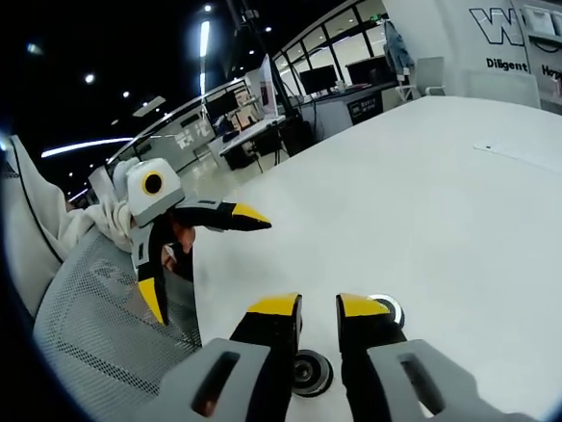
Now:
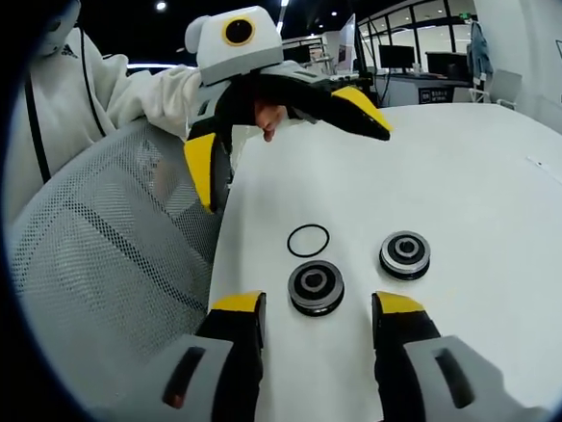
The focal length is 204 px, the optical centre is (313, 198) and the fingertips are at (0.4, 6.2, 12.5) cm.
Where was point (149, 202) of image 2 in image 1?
[125, 319]
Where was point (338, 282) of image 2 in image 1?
[323, 367]
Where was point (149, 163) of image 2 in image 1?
[113, 276]
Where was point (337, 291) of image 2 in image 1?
[324, 375]
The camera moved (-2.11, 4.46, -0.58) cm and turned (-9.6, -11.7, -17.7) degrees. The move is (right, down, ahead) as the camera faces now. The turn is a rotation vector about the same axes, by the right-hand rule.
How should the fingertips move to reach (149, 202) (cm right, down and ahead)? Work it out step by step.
Same point in image 1: (125, 319)
Lens distortion: too large to triangulate
Depth by eye: about 18.5 cm
Right of the camera: about -19.4 cm
Down from the camera: about 0.5 cm
Offset = (right, down, depth) - fingertips = (-19.4, 0.5, 18.5) - (0.4, 6.2, 12.5) = (-19.8, -5.7, 6.0) cm
If I closed now, would that point be between the fingertips? no
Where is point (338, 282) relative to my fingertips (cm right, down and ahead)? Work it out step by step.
Same point in image 1: (323, 367)
Lens distortion: too large to triangulate
Depth by eye: about 13.8 cm
Right of the camera: about 1.8 cm
Down from the camera: about 6.1 cm
Offset = (right, down, depth) - fingertips = (1.8, 6.1, 13.8) - (0.4, 6.2, 12.5) = (1.4, -0.1, 1.3) cm
If I closed now, would that point be between the fingertips? maybe
